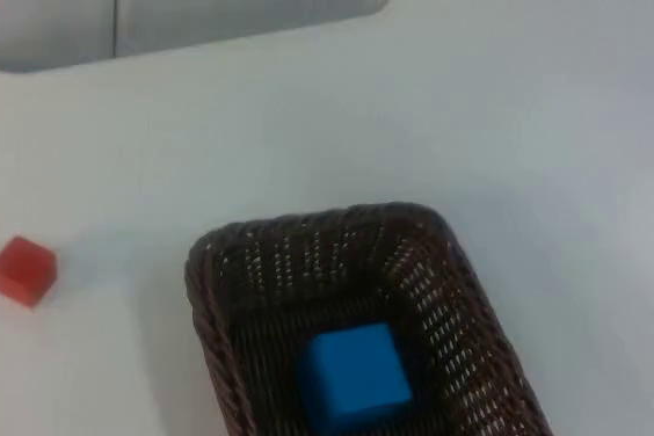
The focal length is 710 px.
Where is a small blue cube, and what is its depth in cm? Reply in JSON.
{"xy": [354, 383], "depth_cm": 41.3}
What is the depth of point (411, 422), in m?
0.47
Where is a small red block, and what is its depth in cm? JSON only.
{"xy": [23, 269], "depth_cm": 44.0}
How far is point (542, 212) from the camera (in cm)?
60.7
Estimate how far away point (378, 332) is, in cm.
43.3
